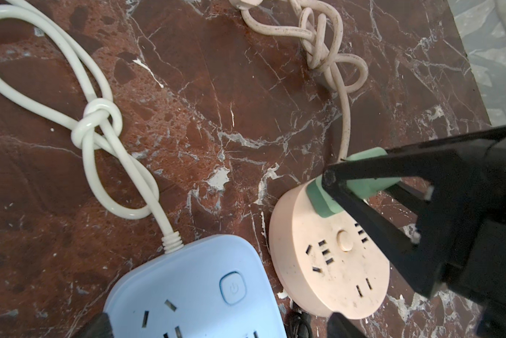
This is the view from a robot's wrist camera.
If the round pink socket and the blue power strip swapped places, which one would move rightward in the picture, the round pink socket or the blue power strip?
the blue power strip
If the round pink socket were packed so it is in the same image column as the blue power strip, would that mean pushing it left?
yes
